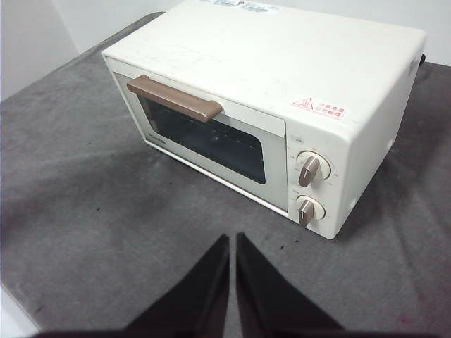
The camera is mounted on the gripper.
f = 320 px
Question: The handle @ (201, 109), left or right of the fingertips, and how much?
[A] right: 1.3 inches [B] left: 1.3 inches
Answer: B

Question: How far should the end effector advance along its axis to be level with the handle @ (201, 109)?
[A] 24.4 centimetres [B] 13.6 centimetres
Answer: A

